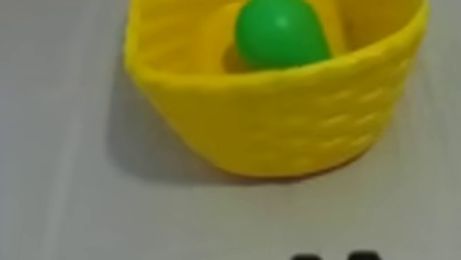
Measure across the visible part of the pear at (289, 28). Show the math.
Actual size ≈ 6.5 cm
Opposite edges: (235, 34), (320, 25)
Apparent size = √((320 - 235)² + (34 - 25)²) = 85 px
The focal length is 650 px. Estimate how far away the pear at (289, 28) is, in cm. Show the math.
Depth = focal length × actual size / apparent size = 650 × 6.5 / 85 = 49.7 cm
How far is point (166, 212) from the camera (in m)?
0.47
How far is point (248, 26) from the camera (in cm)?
48.3
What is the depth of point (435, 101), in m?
0.52
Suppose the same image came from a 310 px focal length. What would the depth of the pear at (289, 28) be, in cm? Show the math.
Depth = focal length × actual size / apparent size = 310 × 6.5 / 85 = 23.7 cm
